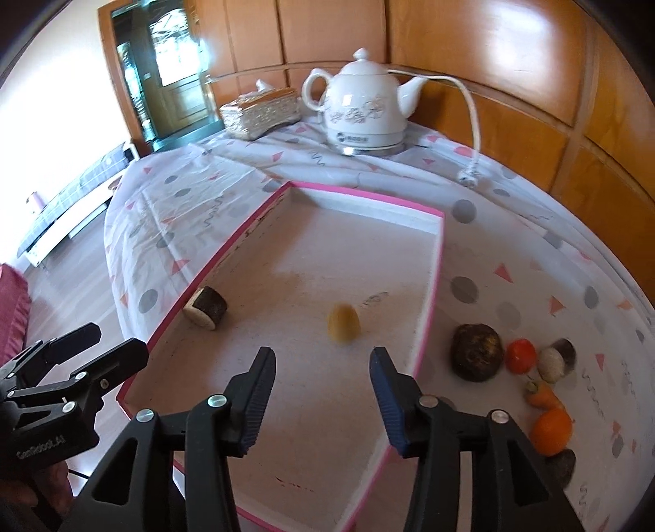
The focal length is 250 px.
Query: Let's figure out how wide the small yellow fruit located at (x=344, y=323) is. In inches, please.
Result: I'd put it at 0.9 in.
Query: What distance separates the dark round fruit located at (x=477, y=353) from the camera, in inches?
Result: Depth: 6.0 in.
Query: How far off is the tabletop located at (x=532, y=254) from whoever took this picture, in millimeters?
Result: Somewhere near 226 mm.
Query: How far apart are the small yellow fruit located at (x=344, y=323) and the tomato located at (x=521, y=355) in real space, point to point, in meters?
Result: Roughly 0.149 m in a straight line.
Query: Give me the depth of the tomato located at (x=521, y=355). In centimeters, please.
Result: Around 14.9 cm.
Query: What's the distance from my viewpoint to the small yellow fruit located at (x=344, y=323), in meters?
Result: It's 0.176 m away.
